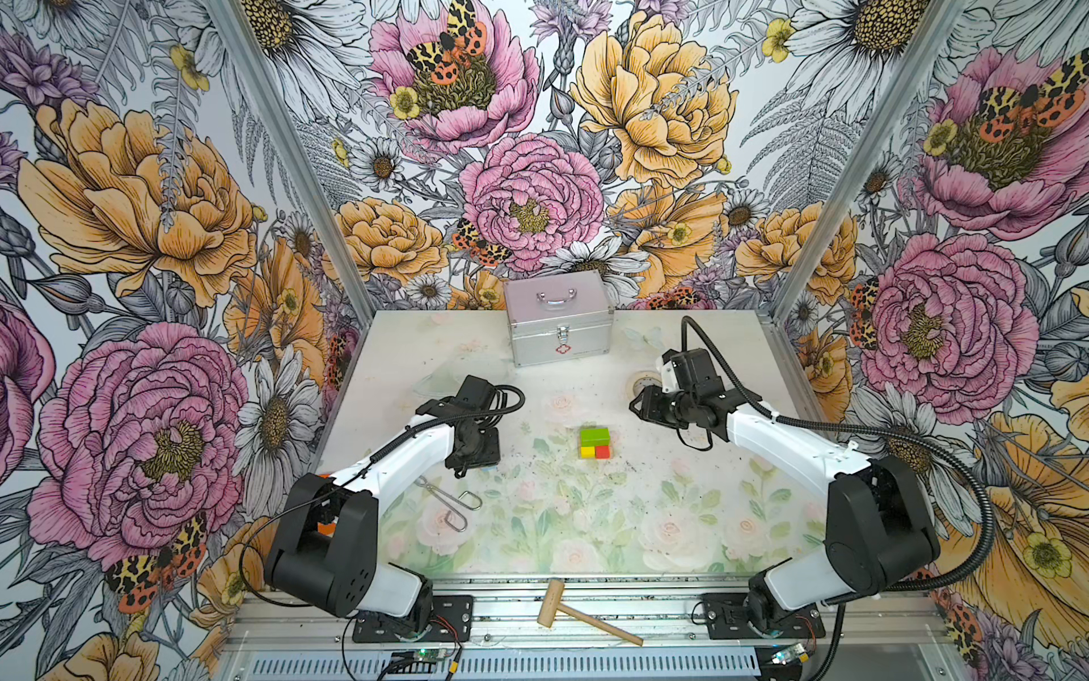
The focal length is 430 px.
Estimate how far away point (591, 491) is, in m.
0.90
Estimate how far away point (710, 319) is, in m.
1.25
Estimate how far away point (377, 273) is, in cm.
115.4
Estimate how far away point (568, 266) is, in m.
1.15
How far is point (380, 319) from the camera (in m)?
1.22
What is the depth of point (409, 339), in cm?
115.6
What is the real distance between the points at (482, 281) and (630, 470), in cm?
63.0
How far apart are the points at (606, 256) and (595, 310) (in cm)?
18.7
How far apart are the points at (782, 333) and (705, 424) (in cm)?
76.6
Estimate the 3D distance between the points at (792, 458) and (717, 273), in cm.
74.8
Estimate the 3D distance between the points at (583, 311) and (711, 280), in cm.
42.1
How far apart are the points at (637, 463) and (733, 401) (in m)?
0.36
